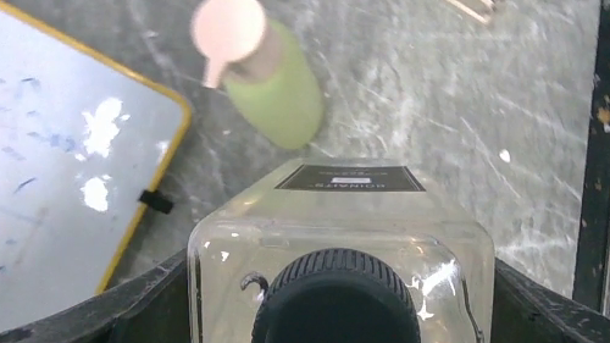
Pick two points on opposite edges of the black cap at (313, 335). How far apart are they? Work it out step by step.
Real size ≈ 3.3 cm
Opposite edges: (253, 335), (419, 335)
Apparent size = 419 − 253 = 166 px
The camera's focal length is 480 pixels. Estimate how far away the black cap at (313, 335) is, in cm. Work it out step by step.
Distance from the camera = focal length × real size / apparent size = 480 × 3.3 / 166 = 9.5 cm
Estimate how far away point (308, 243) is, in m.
0.110
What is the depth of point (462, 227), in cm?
11.1
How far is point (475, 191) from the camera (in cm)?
44.8
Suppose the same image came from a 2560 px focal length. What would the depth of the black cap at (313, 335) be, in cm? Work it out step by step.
Distance from the camera = focal length × real size / apparent size = 2560 × 3.3 / 166 = 50.9 cm
